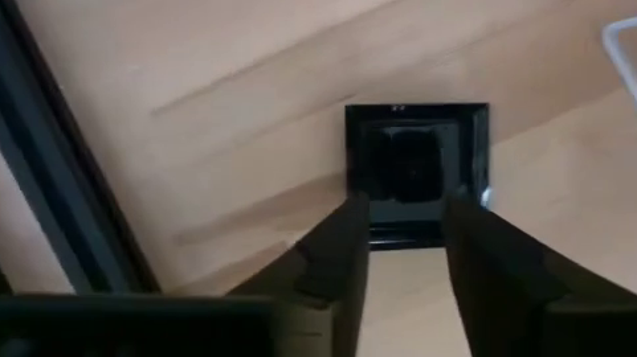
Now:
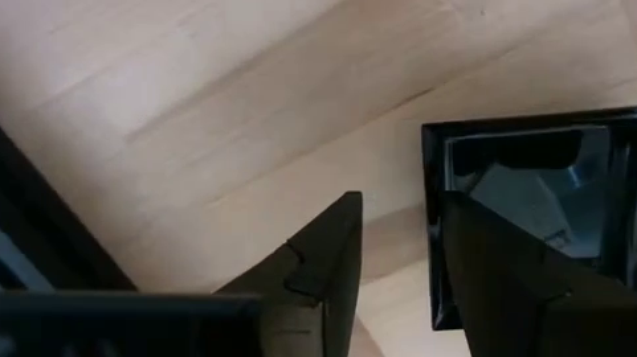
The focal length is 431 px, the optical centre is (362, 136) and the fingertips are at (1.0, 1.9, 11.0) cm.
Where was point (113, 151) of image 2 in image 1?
[141, 121]
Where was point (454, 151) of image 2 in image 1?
[364, 128]
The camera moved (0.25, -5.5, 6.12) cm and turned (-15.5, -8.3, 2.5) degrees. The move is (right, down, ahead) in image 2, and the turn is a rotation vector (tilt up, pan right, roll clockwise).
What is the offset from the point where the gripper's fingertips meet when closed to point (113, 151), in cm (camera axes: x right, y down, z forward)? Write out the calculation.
In image 1: (141, 121)
Lens distortion: small
Corrected for the turn = (141, 121) rotated by (15.5, 8.3, -2.5) degrees = (205, 13)
Disparity in y = 13 − 151 = -138 px
Pixels from centre = 13 − 136 = -123 px
Depth = (focal length × move down − pixels from centre × move ahead) ÷ disparity = (431 × (-5.5) − (-123) × 6.12) ÷ (-138) = (-2370.5 − (-752.76)) ÷ (-138) = -1617.74 ÷ (-138) = 11.7 cm
Right of the camera = (x − centre x) × depth ÷ focal length = (113 − 362) × 11.7 ÷ 431 = -6.8 cm
Down from the camera = (y − centre y) × depth ÷ focal length = (151 − 136) × 11.7 ÷ 431 = 0.4 cm
Offset = (right, down, depth) − fingertips = (-6.8, 0.4, 11.7) − (1.0, 1.9, 11.0) = (-7.8, -1.5, 0.7) cm
Would the fingertips close on that exact spot? no
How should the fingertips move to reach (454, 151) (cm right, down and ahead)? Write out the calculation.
In image 1: (364, 128)
Lens distortion: small
Corrected for the turn = (364, 128) rotated by (15.5, 8.3, -2.5) degrees = (426, 5)
Disparity in y = 5 − 151 = -146 px
Pixels from centre = 5 − 136 = -131 px
Depth = (focal length × move down − pixels from centre × move ahead) ÷ disparity = (431 × (-5.5) − (-131) × 6.12) ÷ (-146) = (-2370.5 − (-801.72)) ÷ (-146) = -1568.78 ÷ (-146) = 10.7 cm
Right of the camera = (x − centre x) × depth ÷ focal length = (454 − 362) × 10.7 ÷ 431 = 2.3 cm
Down from the camera = (y − centre y) × depth ÷ focal length = (151 − 136) × 10.7 ÷ 431 = 0.4 cm
Offset = (right, down, depth) − fingertips = (2.3, 0.4, 10.7) − (1.0, 1.9, 11.0) = (1.3, -1.5, -0.3) cm
Would the fingertips close on that exact spot? maybe
